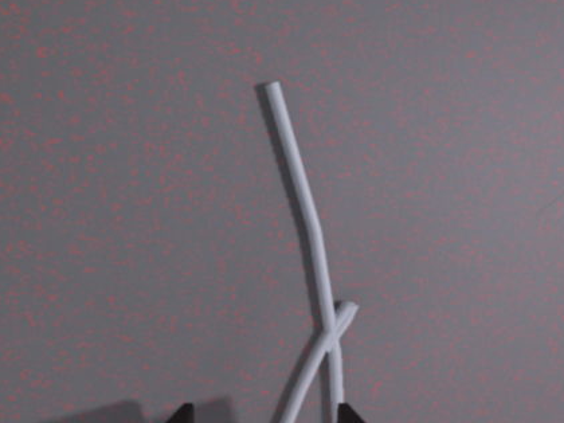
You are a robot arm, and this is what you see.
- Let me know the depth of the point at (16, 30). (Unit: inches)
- 5.4 inches
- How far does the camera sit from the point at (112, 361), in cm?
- 15.2 centimetres
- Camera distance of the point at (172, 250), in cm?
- 15.5 centimetres
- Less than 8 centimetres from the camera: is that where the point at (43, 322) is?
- nope
